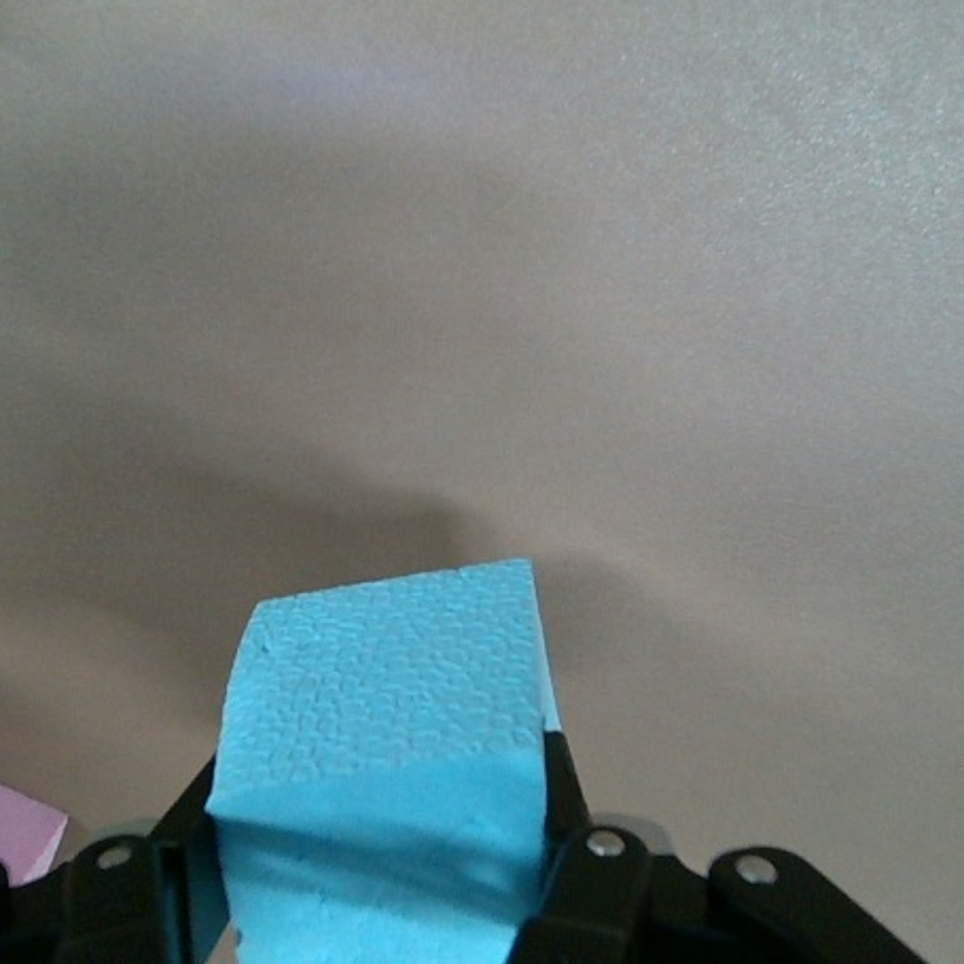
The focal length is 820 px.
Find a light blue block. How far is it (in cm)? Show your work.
Position in the image: (380, 799)
Edge pixels: (217, 768), (543, 768)
Apparent size = 543 - 217 = 326 px
Actual size ≈ 4.8 cm
Distance from the camera = focal length * actual size / apparent size = 820 * 4.8 / 326 = 12.1 cm
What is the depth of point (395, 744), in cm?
11.9
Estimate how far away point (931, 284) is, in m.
0.17
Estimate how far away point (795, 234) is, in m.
0.17
